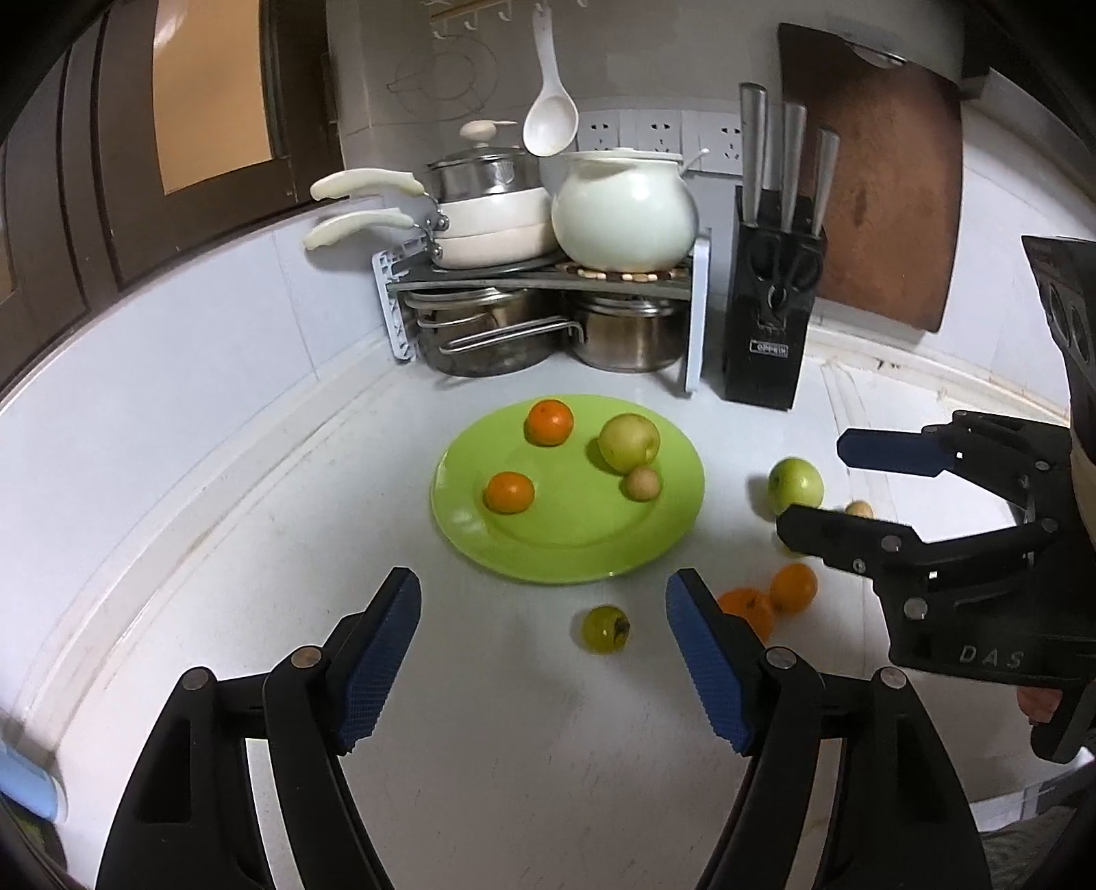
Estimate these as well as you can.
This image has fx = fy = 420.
Query: For the green plate @ <580, 530> to end up at the black knife block @ <762, 335>, does it shift right or left? Answer in JSON.
Result: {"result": "right"}
Query: Relative to the smaller orange fruit @ <507, 492>, tell me if the black knife block @ <762, 335> is right or left in the image. Answer in JSON.
Result: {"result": "right"}
Query: For grasp planning: is the width of the smaller orange fruit @ <507, 492> less than 0.7 in? Answer in JSON.
Result: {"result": false}
